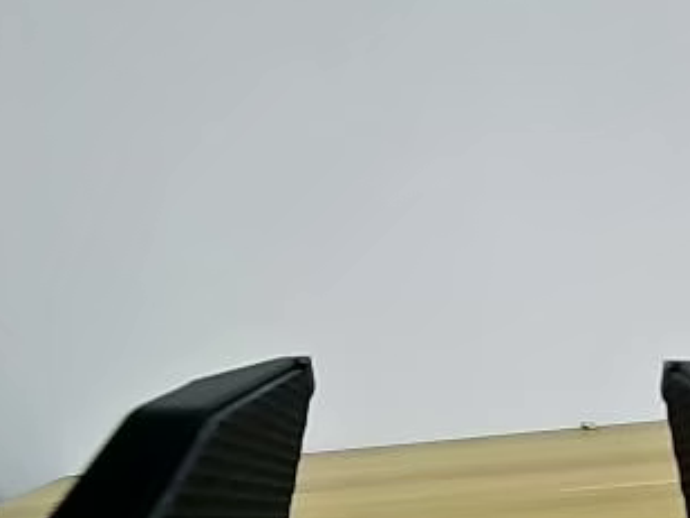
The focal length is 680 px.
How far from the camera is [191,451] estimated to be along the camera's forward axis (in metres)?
0.069

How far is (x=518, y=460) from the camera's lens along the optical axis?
66.1 centimetres

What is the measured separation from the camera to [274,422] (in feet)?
0.292

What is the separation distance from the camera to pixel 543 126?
750 mm

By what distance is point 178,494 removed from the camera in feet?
0.215

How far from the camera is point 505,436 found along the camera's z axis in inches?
30.65

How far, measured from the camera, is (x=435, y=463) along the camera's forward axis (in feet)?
2.322

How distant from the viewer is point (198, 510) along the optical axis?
6.9 cm

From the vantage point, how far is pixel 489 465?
66.7cm
